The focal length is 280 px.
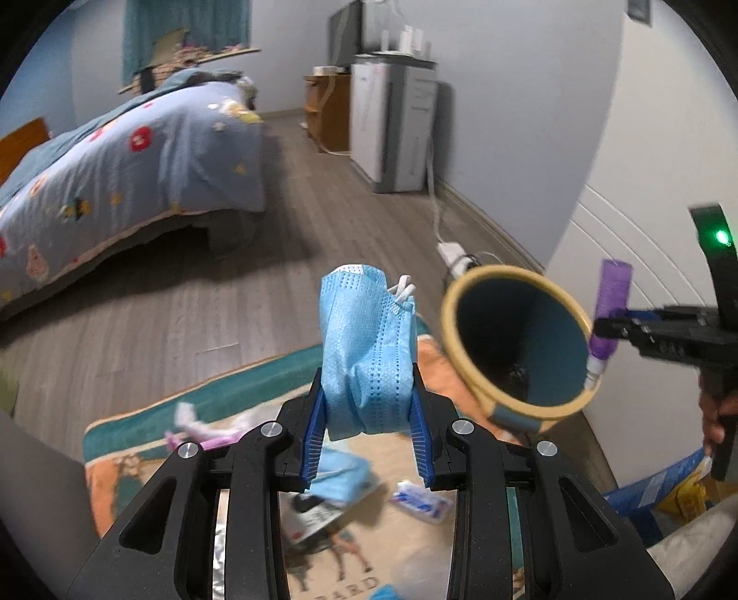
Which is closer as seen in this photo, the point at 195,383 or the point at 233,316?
the point at 195,383

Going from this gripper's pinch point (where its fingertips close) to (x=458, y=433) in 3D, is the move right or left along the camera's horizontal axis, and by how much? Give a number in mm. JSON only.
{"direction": "right", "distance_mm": 26}

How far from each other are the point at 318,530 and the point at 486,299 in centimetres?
39.0

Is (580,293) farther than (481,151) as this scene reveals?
No

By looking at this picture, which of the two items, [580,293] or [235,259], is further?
[235,259]

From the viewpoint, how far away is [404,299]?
141 mm

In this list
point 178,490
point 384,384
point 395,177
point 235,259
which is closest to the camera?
point 178,490

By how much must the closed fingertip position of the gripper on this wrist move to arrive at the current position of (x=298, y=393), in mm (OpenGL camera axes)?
(-75, -58, -153)

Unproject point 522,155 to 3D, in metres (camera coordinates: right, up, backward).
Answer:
(0.455, 0.445, -0.670)

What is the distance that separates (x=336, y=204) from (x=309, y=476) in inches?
41.97

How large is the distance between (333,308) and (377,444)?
0.608 ft

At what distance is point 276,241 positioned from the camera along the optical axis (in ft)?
2.821

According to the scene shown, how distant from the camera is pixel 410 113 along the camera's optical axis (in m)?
0.890

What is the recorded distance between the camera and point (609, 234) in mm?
382

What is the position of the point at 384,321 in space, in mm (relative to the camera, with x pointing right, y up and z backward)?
(7, -7, -132)

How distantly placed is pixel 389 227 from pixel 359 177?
0.465 meters

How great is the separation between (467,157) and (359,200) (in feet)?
1.485

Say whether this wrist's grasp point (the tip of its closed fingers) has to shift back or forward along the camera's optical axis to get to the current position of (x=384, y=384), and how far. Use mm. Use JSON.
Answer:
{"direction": "back", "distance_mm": 22}

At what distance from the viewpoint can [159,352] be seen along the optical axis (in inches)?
21.78

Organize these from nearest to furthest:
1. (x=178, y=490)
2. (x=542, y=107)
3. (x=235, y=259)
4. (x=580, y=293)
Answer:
(x=178, y=490) → (x=580, y=293) → (x=542, y=107) → (x=235, y=259)

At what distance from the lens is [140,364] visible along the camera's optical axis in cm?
52.1

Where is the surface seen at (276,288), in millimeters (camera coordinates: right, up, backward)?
(-243, 43, -718)

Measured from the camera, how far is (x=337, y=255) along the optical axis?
82.4 cm

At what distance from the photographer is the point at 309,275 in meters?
0.758

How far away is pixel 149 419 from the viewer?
23.5 centimetres

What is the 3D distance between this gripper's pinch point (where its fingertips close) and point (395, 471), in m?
0.170

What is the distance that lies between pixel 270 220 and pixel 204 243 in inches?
9.83
